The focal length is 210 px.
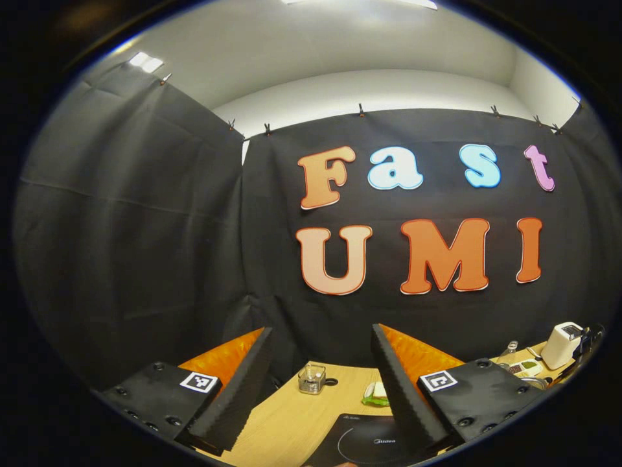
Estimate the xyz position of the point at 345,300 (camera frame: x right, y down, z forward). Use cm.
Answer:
(12.1, 27.3, 69.9)

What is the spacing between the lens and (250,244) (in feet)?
2.83

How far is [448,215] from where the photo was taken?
0.57 m

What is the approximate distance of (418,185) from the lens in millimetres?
620

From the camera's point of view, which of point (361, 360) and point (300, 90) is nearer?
point (361, 360)

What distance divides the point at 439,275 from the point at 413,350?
0.60 metres

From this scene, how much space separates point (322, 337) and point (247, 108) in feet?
8.18

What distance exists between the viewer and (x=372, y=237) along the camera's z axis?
0.67 meters

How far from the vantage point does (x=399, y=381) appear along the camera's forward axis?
6.6 centimetres

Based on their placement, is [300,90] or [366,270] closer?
[366,270]

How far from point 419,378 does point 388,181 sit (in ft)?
2.30

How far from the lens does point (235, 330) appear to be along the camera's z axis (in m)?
0.73

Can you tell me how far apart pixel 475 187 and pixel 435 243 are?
276 millimetres

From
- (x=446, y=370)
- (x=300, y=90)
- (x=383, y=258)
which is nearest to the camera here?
(x=446, y=370)

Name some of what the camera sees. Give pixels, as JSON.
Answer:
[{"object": "cooktop", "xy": [370, 443]}, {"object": "small glass", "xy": [312, 380]}]

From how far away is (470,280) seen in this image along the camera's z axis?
1.699ft

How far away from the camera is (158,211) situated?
1.695 ft

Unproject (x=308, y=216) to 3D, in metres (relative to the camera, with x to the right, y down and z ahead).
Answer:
(-0.011, -0.071, 0.775)
